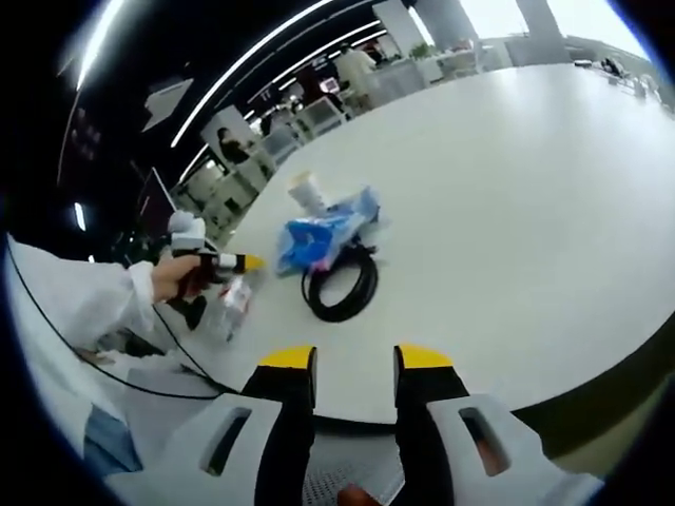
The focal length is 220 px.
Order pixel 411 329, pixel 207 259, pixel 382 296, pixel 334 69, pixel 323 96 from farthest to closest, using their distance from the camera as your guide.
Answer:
pixel 334 69
pixel 323 96
pixel 207 259
pixel 382 296
pixel 411 329

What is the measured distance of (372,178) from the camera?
0.45 meters

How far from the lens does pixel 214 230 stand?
13.665ft

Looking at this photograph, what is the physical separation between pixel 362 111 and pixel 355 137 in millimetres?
2311

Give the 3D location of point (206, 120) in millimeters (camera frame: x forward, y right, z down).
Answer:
(4110, -3623, -3187)

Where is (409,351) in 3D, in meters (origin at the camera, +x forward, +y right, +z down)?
(0.096, 0.029, 0.050)

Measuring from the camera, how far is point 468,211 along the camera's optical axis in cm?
25.7

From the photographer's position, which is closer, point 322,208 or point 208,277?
point 208,277

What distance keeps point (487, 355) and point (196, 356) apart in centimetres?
52.4

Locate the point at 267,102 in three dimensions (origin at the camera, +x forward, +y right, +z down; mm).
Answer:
(2882, -1326, -2324)

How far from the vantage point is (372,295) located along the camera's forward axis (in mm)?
254

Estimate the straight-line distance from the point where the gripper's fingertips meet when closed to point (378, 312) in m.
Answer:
0.11

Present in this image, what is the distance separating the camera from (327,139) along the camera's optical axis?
94.7 centimetres

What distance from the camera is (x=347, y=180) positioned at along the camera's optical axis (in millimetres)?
505

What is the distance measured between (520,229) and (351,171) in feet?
1.36

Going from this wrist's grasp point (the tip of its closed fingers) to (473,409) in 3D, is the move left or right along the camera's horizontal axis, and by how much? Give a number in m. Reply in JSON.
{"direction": "right", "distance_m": 0.028}

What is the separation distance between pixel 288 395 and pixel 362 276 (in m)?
0.20

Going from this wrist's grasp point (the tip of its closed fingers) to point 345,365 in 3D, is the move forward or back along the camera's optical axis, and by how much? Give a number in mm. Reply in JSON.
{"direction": "forward", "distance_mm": 81}

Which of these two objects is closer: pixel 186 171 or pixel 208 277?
pixel 208 277

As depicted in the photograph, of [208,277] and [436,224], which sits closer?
[436,224]

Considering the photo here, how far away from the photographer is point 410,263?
256 millimetres

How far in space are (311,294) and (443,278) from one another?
0.550 feet

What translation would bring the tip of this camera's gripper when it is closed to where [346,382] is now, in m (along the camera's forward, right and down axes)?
(0.067, -0.014, 0.080)

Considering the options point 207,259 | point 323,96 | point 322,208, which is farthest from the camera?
point 323,96

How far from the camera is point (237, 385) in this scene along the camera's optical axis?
0.841 ft

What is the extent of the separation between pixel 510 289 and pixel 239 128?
5992mm

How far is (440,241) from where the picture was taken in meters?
0.25
